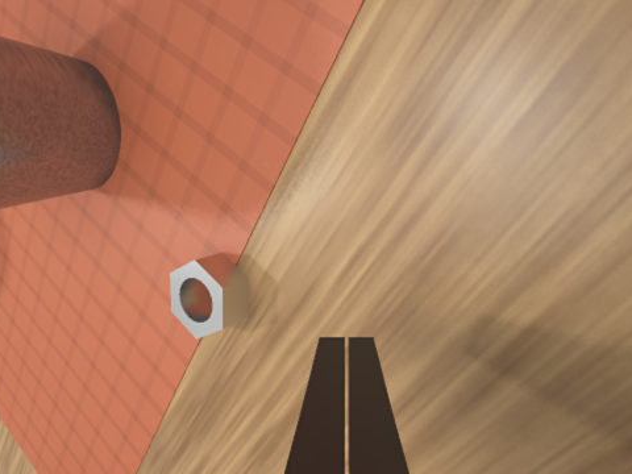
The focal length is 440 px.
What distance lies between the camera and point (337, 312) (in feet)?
0.47

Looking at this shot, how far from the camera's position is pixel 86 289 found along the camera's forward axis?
0.22 m

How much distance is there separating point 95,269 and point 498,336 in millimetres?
180

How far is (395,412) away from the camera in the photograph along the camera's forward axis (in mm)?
138

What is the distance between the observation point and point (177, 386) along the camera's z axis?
19.5cm

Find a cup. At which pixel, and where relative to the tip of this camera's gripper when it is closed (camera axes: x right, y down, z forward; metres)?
(0, 123), offset (-0.107, -0.065, 0.034)

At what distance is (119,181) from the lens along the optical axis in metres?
0.19

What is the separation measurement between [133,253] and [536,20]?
0.17m

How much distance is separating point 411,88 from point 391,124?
1.1cm

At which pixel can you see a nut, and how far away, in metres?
[198, 299], 0.169 metres

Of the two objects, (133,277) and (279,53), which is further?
(133,277)

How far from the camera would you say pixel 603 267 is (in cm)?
10.1

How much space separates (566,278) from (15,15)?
0.25 meters

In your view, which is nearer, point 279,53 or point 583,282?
point 583,282

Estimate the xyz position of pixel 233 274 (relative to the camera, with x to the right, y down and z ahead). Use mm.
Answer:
(-29, 13, 158)

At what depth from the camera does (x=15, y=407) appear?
0.950 feet

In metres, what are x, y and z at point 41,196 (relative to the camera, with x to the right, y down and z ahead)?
(-0.106, -0.015, 0.175)

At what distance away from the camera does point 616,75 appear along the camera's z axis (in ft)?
0.31
